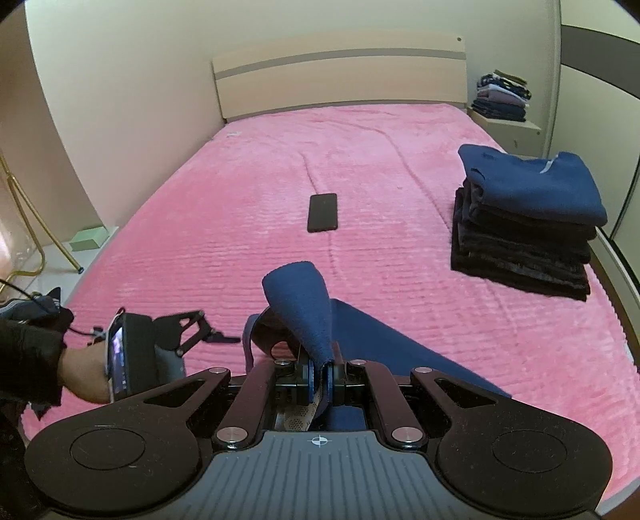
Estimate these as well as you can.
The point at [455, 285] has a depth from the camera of 21.3 inches.
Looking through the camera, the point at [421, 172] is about 34.2 inches away.
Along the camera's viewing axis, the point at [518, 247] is 19.3 inches out.
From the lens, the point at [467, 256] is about 21.5 inches away.
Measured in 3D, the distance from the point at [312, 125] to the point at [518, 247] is 45.8 inches.
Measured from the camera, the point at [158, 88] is 42.2 inches away.
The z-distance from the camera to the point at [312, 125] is 52.7 inches.
